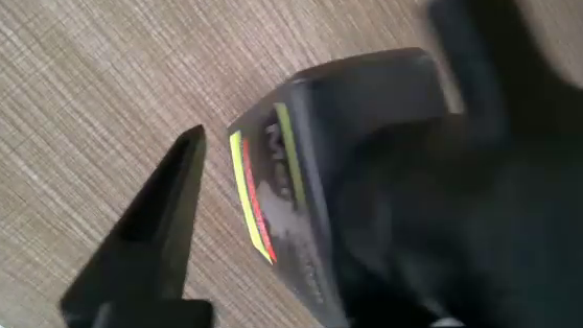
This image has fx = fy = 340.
Estimate the real-world distance between the point at (x=240, y=246) and the point at (x=383, y=9).
4.9 in.
need distance the point at (x=225, y=147) to the point at (x=289, y=62)
1.9 in.
How much distance lies between the point at (x=213, y=189) and the point at (x=243, y=93), point to point?
1.8 in.
Need depth of the point at (x=289, y=62) from the camera.
5.9 in.
What's the z-distance of the point at (x=213, y=189) from the camera?
5.9 in.
